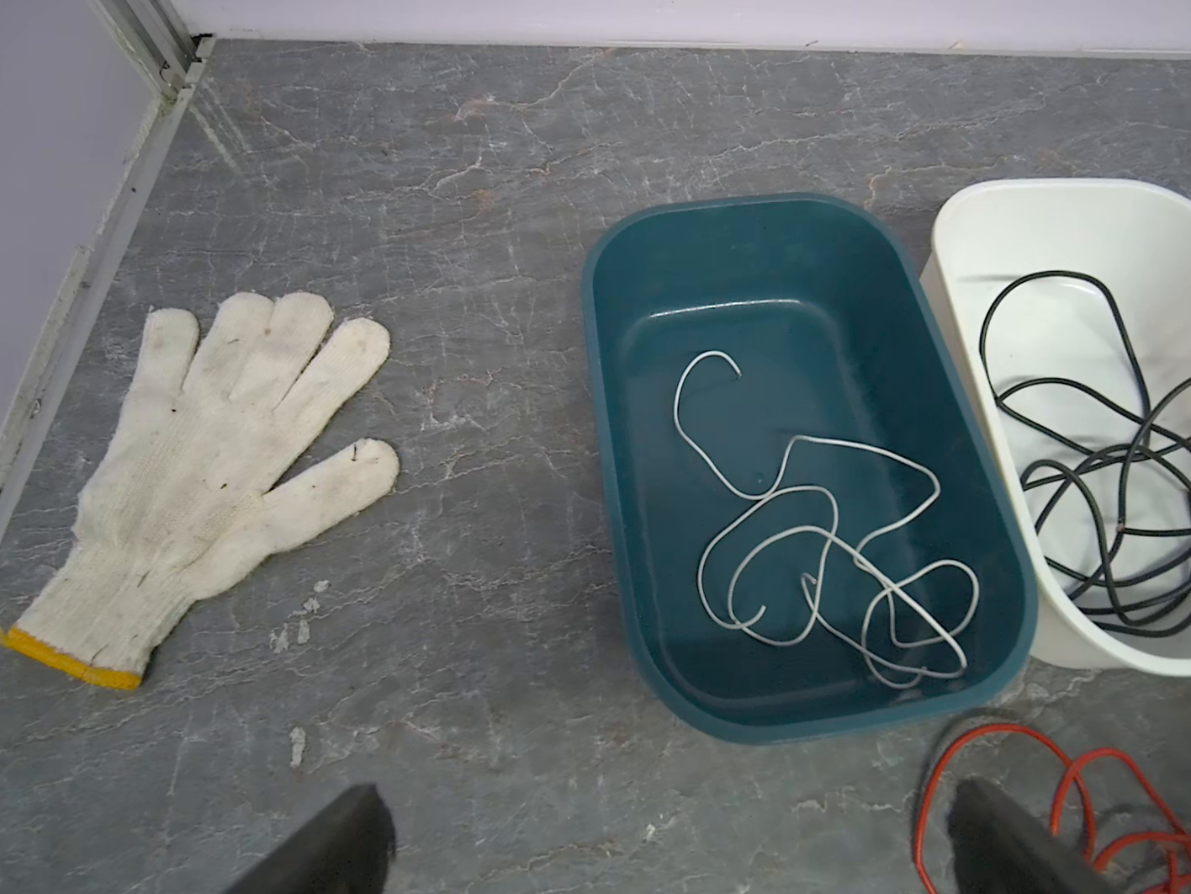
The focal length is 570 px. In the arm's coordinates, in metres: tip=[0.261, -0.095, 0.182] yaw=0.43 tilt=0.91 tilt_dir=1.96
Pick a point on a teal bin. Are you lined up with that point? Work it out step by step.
Teal bin: pixel (779, 282)
Going straight down, the gripper lands at: (633, 802)
Gap right in the image: about 0.084 m
Gap up in the image: about 0.257 m
Image right, in the arm's axes = (cos(yaw), sin(yaw)) = (cos(0.43), sin(0.43)) = (0.909, 0.417)
Image up, in the arm's axes = (-sin(yaw), cos(yaw)) = (-0.417, 0.909)
Move = gap right * image right + gap up * image up = 0.084 * (0.909, 0.417) + 0.257 * (-0.417, 0.909) = (-0.031, 0.269) m
New position = tip + move = (0.261, -0.095) + (-0.031, 0.269) = (0.230, 0.174) m
Distance to move = sqrt((-0.031)^2 + 0.269^2) = 0.271 m
Lined up (within 0.02 m)? 0.271 >= 0.02, so no
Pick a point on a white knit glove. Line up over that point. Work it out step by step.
White knit glove: pixel (185, 517)
Going straight down, the gripper lands at: (633, 802)
Gap right in the image: about -0.222 m
Gap up in the image: about 0.121 m
Image right, in the arm's axes = (cos(yaw), sin(yaw)) = (cos(0.43), sin(0.43)) = (0.909, 0.417)
Image up, in the arm's axes = (-sin(yaw), cos(yaw)) = (-0.417, 0.909)
Move = gap right * image right + gap up * image up = -0.222 * (0.909, 0.417) + 0.121 * (-0.417, 0.909) = (-0.252, 0.017) m
New position = tip + move = (0.261, -0.095) + (-0.252, 0.017) = (0.009, -0.078) m
Distance to move = sqrt((-0.252)^2 + 0.017^2) = 0.253 m
Lined up already (within 0.02 m)? 0.253 >= 0.02, so no
